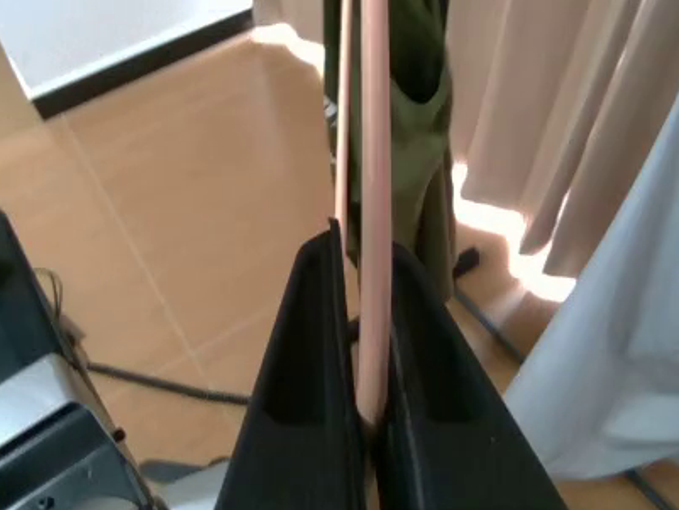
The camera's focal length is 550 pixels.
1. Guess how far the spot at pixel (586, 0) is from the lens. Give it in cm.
approx. 80.1 cm
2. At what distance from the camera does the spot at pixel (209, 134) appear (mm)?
approx. 1666 mm
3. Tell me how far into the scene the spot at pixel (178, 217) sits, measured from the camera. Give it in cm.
approx. 150.4 cm
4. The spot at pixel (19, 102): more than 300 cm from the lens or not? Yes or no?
no
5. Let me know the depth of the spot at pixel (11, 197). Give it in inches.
approx. 64.4 in
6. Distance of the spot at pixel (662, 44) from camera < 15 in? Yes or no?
no
